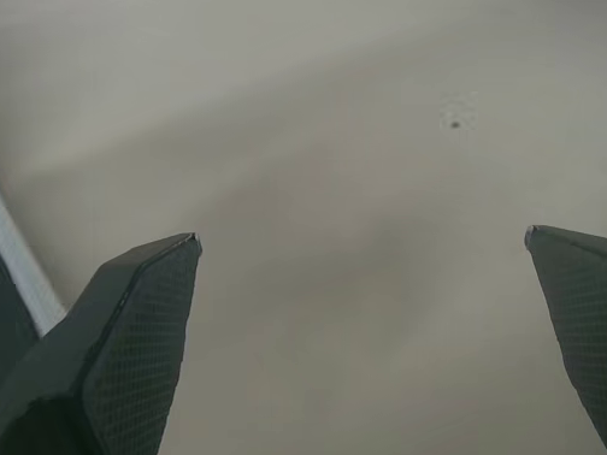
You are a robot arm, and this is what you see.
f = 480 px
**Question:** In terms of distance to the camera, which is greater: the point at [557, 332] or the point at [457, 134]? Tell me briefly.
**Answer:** My answer is the point at [457, 134].

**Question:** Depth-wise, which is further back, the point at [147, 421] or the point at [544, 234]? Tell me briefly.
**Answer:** The point at [544, 234], by depth.

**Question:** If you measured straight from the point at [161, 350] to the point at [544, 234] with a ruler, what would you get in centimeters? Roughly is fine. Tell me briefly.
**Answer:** Looks like 8cm.

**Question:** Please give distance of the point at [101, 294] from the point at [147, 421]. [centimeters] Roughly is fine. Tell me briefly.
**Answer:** 2cm or so.

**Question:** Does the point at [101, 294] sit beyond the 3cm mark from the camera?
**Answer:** yes

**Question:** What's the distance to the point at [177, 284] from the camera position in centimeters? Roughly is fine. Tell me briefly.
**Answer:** 9cm or so.

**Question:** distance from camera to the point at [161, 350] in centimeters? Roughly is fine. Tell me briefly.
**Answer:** Approximately 8cm.

